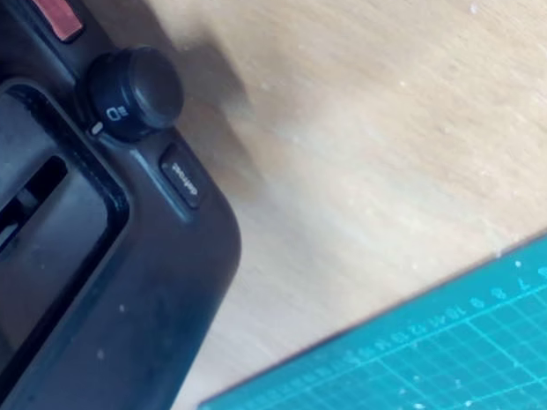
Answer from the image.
teleop here, will the black knob fit between the pads at 2 centimeters open? (Y/N)
N.
I'd like the distance from the camera to the black knob. Answer in cm. Reply in plain English.
The distance between the lens and the black knob is 25.5 centimeters.
